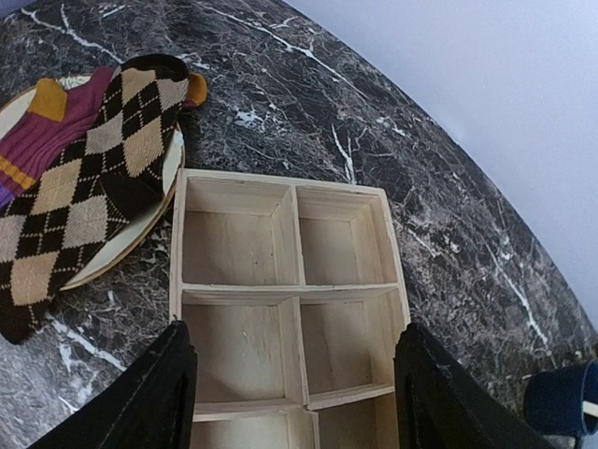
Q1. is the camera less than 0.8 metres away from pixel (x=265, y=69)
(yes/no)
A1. yes

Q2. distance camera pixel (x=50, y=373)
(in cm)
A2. about 16.3 centimetres

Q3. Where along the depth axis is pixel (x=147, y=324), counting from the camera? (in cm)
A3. about 20.2 centimetres

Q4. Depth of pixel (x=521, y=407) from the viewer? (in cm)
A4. about 27.3 centimetres

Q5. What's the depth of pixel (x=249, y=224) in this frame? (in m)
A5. about 0.259 metres

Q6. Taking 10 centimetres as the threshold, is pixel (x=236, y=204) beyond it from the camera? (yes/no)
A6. yes

